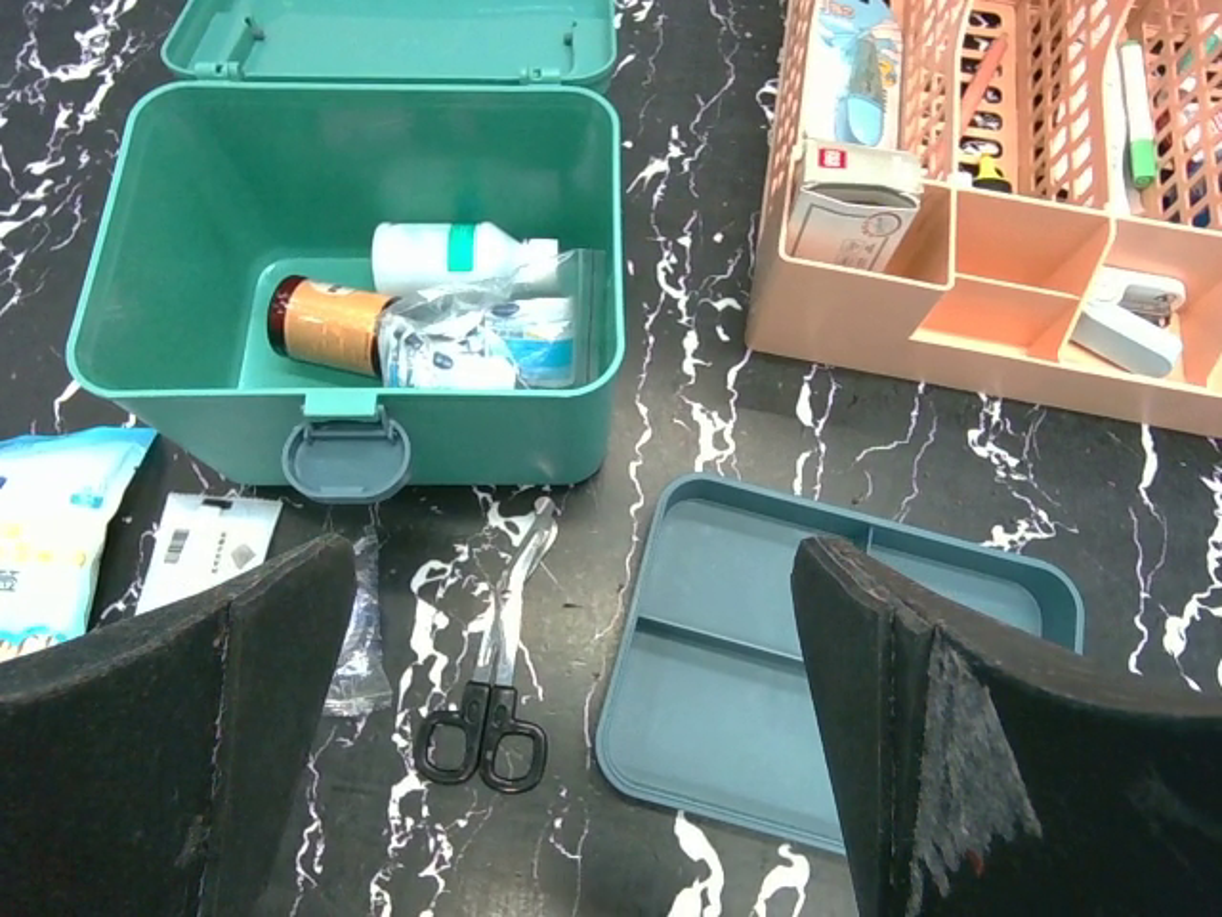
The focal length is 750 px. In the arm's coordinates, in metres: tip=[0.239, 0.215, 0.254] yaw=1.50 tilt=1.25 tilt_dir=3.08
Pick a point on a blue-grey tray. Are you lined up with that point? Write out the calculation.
Blue-grey tray: at (736, 723)
Spot straight below the gripper: (595, 675)
Error right in the image: about 0.068 m
Error up in the image: about -0.023 m
Image right, in the arm's axes = (cos(yaw), sin(yaw)) = (cos(1.50), sin(1.50)) = (0.071, 0.997)
Image up, in the arm's axes = (-sin(yaw), cos(yaw)) = (-0.997, 0.071)
Move = error right * image right + error up * image up = 0.068 * (0.071, 0.997) + (-0.023) * (-0.997, 0.071) = (0.028, 0.066) m
New position = tip + move = (0.239, 0.215) + (0.028, 0.066) = (0.267, 0.281) m
Distance to move = sqrt(0.028^2 + 0.066^2) = 0.072 m
Lined up (within 0.02 m)? 0.072 >= 0.02, so no
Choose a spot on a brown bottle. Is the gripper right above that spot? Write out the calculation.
Brown bottle: at (327, 321)
Spot straight below the gripper: (595, 675)
Error right in the image: about -0.135 m
Error up in the image: about 0.170 m
Image right, in the arm's axes = (cos(yaw), sin(yaw)) = (cos(1.50), sin(1.50)) = (0.071, 0.997)
Image up, in the arm's axes = (-sin(yaw), cos(yaw)) = (-0.997, 0.071)
Move = error right * image right + error up * image up = -0.135 * (0.071, 0.997) + 0.170 * (-0.997, 0.071) = (-0.179, -0.123) m
New position = tip + move = (0.239, 0.215) + (-0.179, -0.123) = (0.060, 0.092) m
Distance to move = sqrt((-0.179)^2 + (-0.123)^2) = 0.217 m
Lined up (within 0.02 m)? 0.217 >= 0.02, so no
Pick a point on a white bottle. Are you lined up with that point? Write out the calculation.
White bottle: at (461, 255)
Spot straight below the gripper: (595, 675)
Error right in the image: about -0.070 m
Error up in the image: about 0.213 m
Image right, in the arm's axes = (cos(yaw), sin(yaw)) = (cos(1.50), sin(1.50)) = (0.071, 0.997)
Image up, in the arm's axes = (-sin(yaw), cos(yaw)) = (-0.997, 0.071)
Move = error right * image right + error up * image up = -0.070 * (0.071, 0.997) + 0.213 * (-0.997, 0.071) = (-0.217, -0.055) m
New position = tip + move = (0.239, 0.215) + (-0.217, -0.055) = (0.022, 0.160) m
Distance to move = sqrt((-0.217)^2 + (-0.055)^2) = 0.224 m
Lined up (within 0.02 m)? 0.224 >= 0.02, so no
